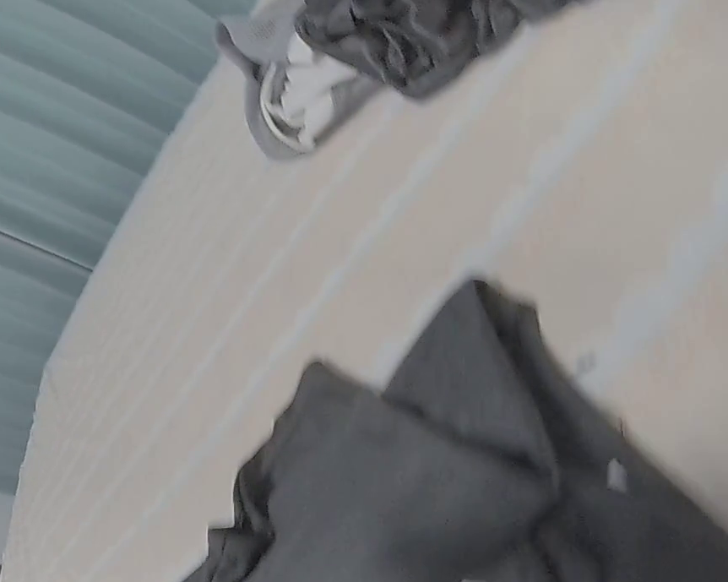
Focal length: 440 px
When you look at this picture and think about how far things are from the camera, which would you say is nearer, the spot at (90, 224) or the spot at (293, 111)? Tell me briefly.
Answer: The spot at (293, 111) sits closer.
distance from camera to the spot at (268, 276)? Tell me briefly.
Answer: About 33.5 centimeters from the camera.
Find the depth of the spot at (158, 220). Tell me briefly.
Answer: I'd say 73.9 centimeters.
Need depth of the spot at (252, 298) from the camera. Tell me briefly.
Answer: Depth: 33.8 centimeters.
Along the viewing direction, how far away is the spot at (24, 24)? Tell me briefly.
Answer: I'd say 97.7 centimeters.
